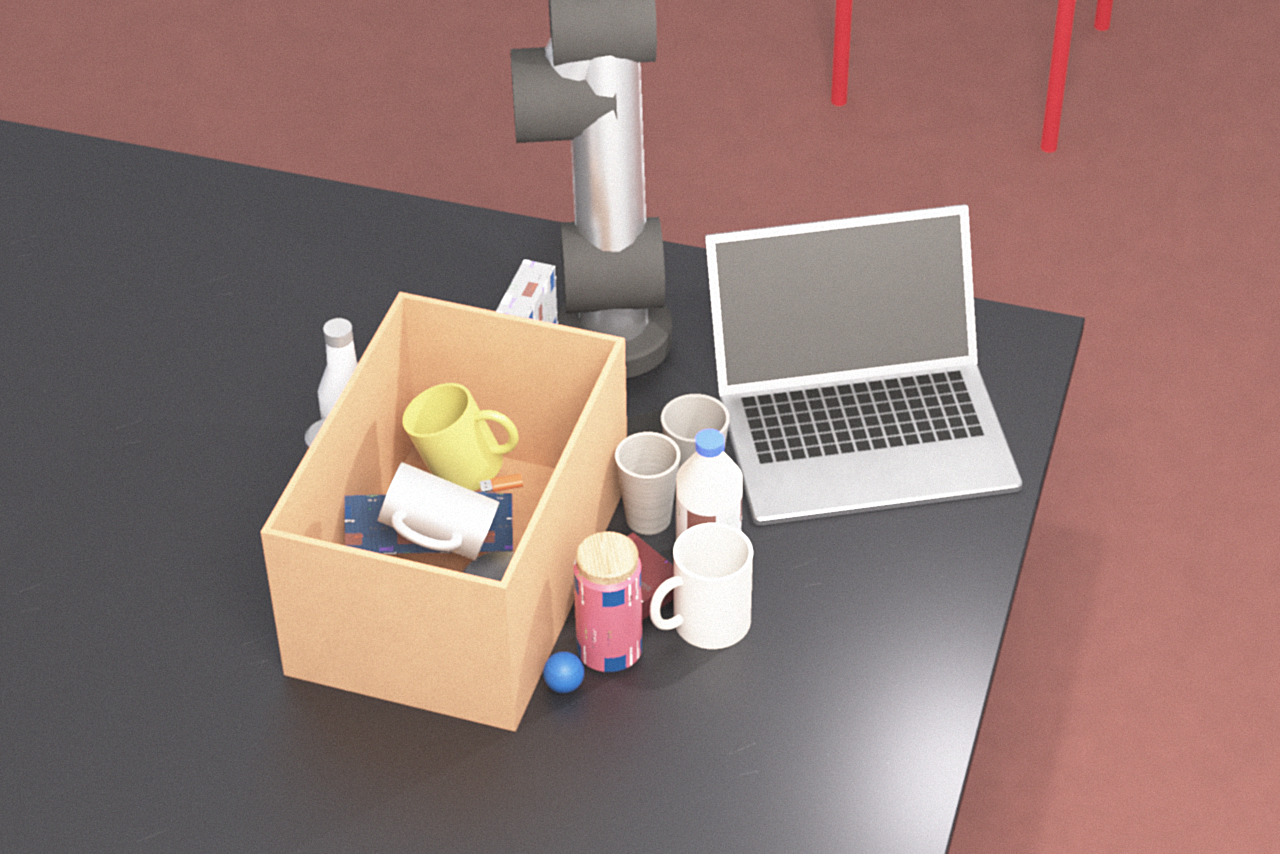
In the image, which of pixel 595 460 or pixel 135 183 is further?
pixel 135 183

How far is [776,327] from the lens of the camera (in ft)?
9.928

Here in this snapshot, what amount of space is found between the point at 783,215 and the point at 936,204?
26.0 centimetres

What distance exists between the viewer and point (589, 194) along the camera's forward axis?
2964 millimetres

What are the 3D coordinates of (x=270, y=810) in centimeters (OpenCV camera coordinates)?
(-37.3, 38.8, 262.5)

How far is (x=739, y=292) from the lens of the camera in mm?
3010

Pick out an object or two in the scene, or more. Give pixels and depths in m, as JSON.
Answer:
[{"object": "cup", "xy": [648, 480], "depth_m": 2.820}]

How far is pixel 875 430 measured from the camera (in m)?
2.990

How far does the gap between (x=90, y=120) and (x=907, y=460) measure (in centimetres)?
213.3

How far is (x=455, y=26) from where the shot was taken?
4759 millimetres

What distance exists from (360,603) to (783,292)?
68.2 cm

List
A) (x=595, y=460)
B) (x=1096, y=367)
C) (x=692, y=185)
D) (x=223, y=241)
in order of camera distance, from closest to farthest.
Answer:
1. (x=595, y=460)
2. (x=223, y=241)
3. (x=1096, y=367)
4. (x=692, y=185)

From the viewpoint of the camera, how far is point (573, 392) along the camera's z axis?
287.1 centimetres

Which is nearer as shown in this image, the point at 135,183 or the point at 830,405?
the point at 830,405

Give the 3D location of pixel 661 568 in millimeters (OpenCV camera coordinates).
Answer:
(23, 154, 2818)

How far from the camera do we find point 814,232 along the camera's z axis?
3.005m

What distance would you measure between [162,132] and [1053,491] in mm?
1707

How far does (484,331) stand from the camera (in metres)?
2.849
